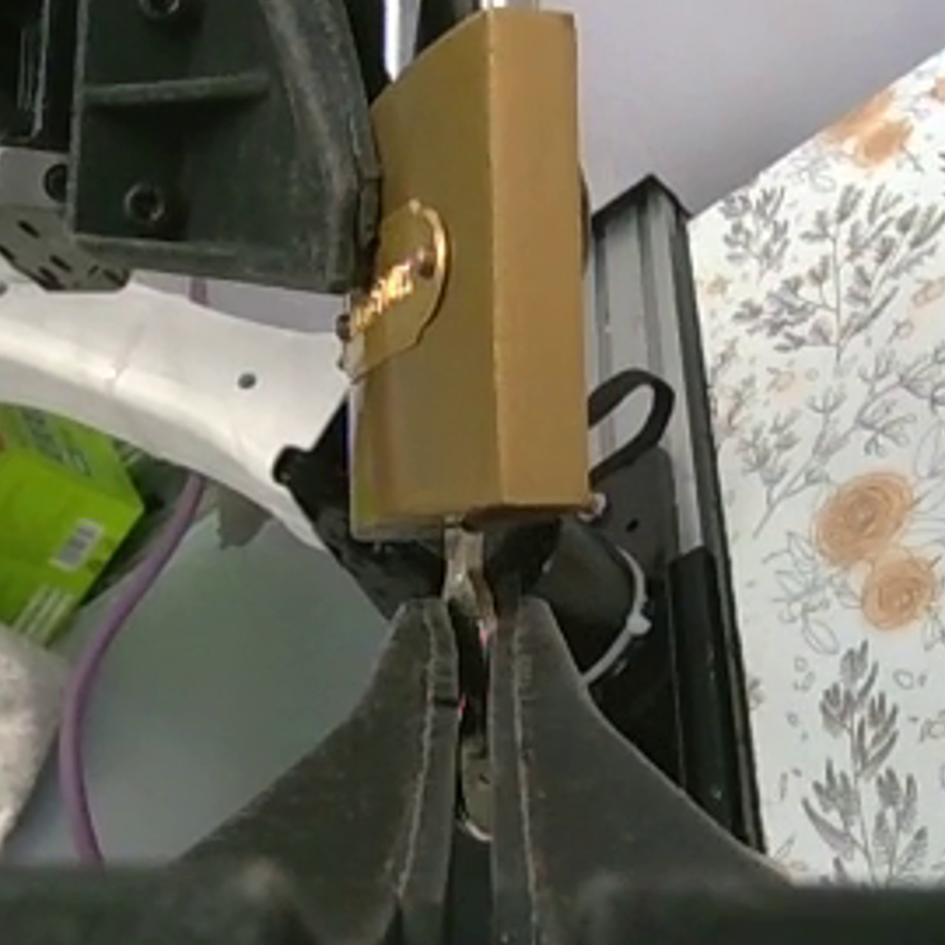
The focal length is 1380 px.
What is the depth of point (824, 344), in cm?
56.1
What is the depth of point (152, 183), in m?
0.20
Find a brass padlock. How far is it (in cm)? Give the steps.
Location: (467, 337)
Opposite edges: (458, 30), (471, 524)
Size in the image = √((471 − 458)² + (524 − 30)²) = 494 px
Physical size ≈ 4.5 cm
Distance = focal length × physical size / size in the image = 1380 × 4.5 / 494 = 12.6 cm
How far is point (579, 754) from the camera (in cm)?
9.9
